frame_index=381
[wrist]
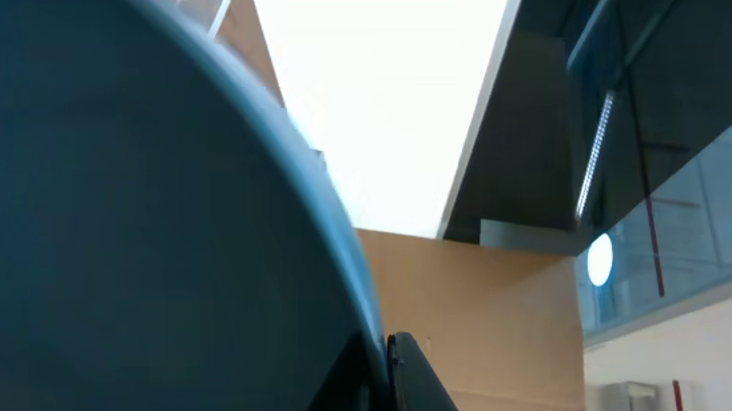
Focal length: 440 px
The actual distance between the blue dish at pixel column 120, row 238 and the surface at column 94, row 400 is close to 0.068 metres.
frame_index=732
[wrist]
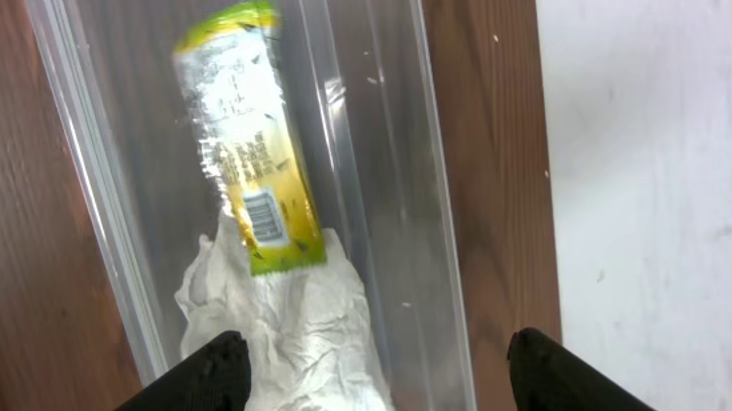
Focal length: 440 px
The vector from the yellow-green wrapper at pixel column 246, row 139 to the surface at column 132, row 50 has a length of 0.077 metres.
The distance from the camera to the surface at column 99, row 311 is 0.223 metres.
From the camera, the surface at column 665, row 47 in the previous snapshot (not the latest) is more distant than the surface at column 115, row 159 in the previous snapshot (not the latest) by 1.128 metres.
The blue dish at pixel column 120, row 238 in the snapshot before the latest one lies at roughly 0.143 metres from the camera.
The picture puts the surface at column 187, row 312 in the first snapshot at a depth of 0.144 metres.
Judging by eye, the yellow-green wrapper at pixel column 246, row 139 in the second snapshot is 0.205 metres from the camera.
